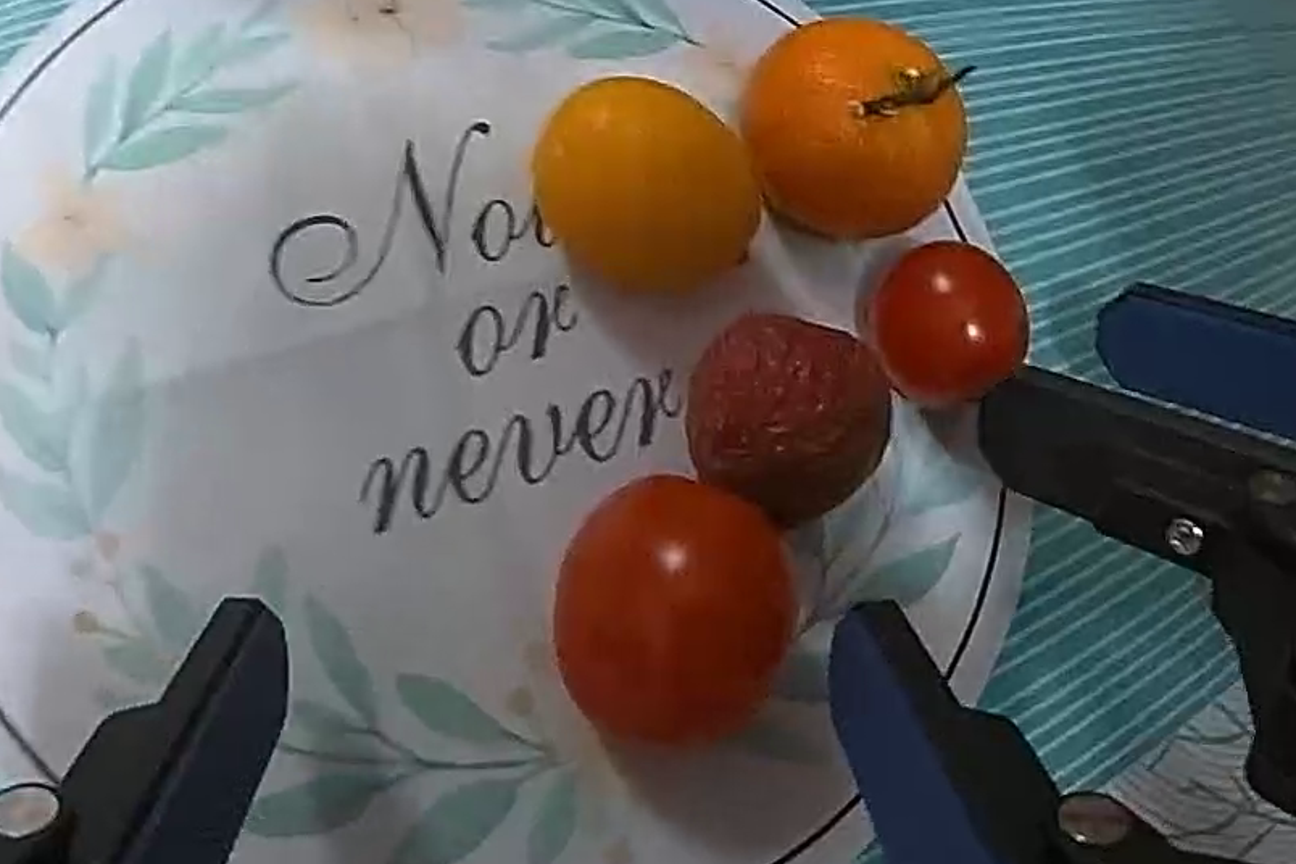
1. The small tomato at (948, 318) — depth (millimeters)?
149 millimeters
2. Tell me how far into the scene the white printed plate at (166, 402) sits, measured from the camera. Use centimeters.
14.5 centimeters
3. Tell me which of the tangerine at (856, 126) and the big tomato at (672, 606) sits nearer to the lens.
The big tomato
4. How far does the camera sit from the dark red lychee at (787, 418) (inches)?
5.2 inches
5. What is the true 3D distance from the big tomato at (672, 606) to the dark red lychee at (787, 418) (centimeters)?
3.1 centimeters
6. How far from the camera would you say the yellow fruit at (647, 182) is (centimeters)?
14.2 centimeters
